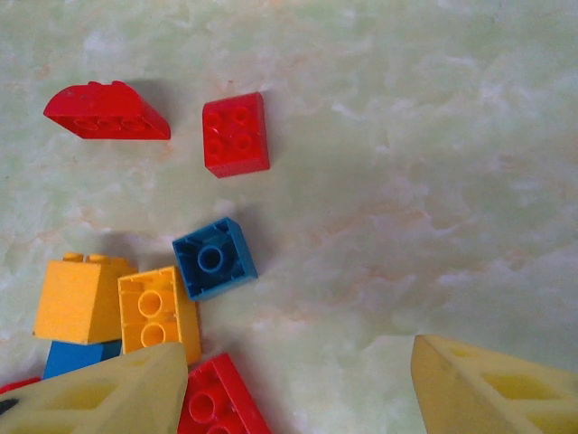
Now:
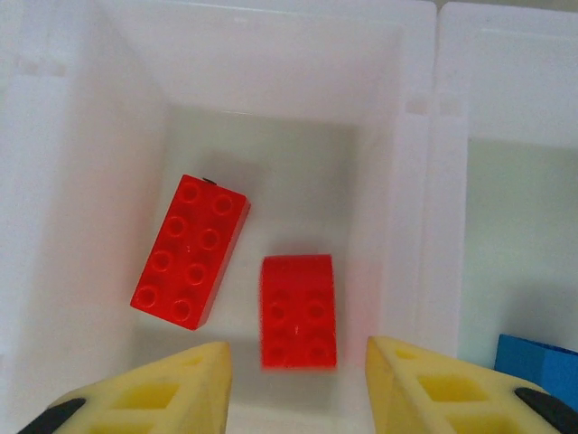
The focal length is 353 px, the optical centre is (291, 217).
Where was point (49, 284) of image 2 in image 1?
out of view
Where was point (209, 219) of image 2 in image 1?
out of view
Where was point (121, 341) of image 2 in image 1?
out of view
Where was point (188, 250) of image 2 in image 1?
out of view
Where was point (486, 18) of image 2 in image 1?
out of view
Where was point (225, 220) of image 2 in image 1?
out of view
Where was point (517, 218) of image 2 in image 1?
out of view
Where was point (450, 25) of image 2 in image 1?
out of view
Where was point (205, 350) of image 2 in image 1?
on the gripper
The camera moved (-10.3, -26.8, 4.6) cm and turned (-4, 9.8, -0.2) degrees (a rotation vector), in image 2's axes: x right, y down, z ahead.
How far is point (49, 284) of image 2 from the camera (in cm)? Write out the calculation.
Same point in image 1: out of view, so can't triangulate
Depth by eye ≈ 10.7 cm
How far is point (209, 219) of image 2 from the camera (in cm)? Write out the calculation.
Same point in image 1: out of view, so can't triangulate
Depth by eye ≈ 15.6 cm
